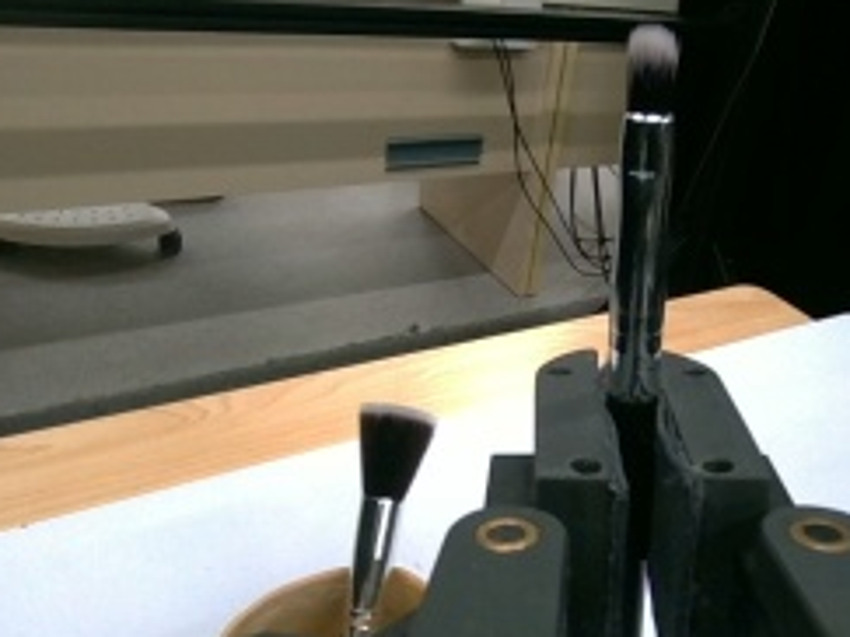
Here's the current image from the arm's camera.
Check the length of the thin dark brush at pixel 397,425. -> 1.2 inches
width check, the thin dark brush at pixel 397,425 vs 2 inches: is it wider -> no
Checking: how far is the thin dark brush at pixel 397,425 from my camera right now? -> 9.7 inches
